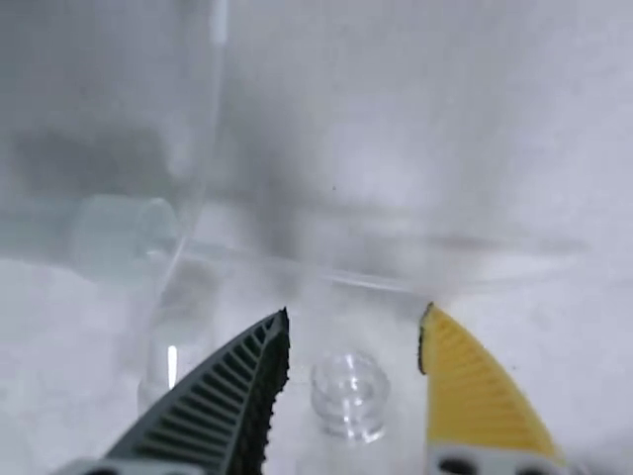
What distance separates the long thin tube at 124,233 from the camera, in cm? Approximately 11.7 centimetres.
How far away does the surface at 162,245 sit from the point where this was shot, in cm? Its depth is about 11.9 centimetres.
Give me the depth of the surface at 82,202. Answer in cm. Estimated at 11.2 centimetres.
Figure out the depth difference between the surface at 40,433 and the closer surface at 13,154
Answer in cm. Roughly 5.1 centimetres farther from the camera.
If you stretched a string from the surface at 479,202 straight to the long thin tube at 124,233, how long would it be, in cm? Straight line: 9.1 centimetres.
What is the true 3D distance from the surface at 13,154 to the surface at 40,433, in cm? roughly 10.6 centimetres
